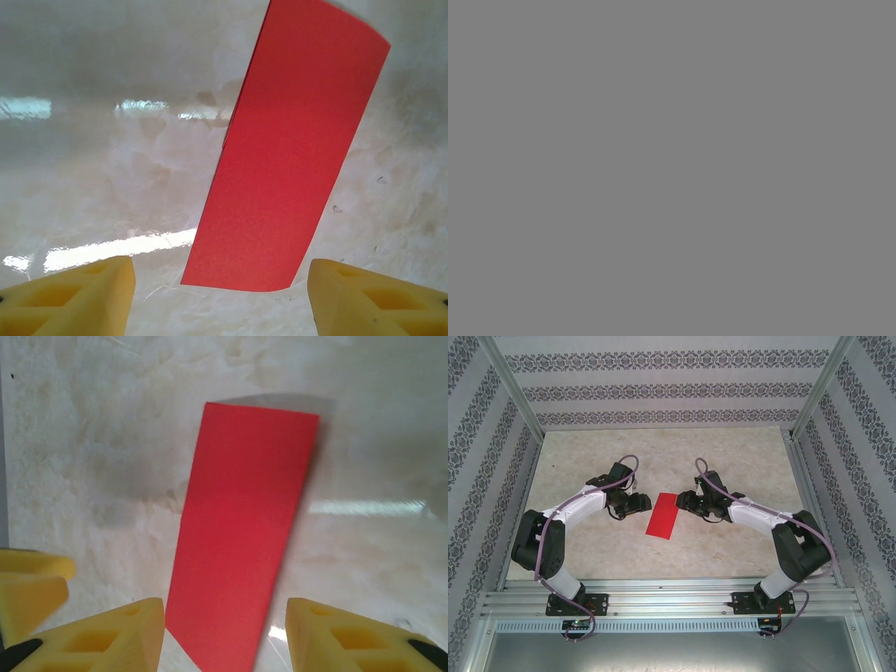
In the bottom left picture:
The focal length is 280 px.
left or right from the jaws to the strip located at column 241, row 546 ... right
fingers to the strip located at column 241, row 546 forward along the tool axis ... 86 mm
